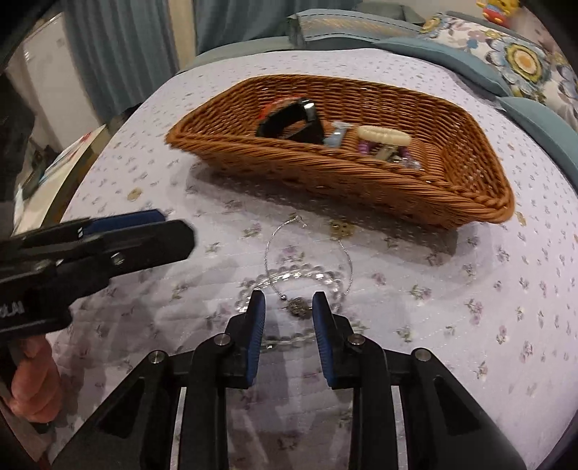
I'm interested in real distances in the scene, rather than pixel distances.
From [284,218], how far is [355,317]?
0.091 metres

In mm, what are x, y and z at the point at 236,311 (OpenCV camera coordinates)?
(-32, 44, 130)

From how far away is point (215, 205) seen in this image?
0.182 m

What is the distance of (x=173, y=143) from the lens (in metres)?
0.156

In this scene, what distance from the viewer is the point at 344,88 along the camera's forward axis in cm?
21.9

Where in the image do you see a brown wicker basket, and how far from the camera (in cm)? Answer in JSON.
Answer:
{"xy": [452, 188], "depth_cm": 9.5}

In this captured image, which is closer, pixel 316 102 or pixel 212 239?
pixel 212 239

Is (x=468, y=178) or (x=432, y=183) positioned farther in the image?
(x=468, y=178)

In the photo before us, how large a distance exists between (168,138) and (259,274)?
144mm

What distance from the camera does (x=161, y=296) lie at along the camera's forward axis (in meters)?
0.136

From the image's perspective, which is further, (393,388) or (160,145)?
(160,145)

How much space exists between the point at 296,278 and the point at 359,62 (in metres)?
0.724

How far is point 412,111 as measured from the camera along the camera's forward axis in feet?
0.653

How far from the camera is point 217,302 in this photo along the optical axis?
13.4 centimetres

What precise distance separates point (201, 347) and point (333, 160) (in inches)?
4.28

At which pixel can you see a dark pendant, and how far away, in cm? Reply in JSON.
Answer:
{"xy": [298, 309], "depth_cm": 13.1}

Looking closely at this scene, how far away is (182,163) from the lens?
0.738 ft

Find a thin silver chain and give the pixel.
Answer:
[267, 256]

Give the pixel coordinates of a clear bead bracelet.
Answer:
(289, 277)

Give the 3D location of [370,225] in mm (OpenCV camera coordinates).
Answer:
(63, -11, 162)

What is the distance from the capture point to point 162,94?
469 mm
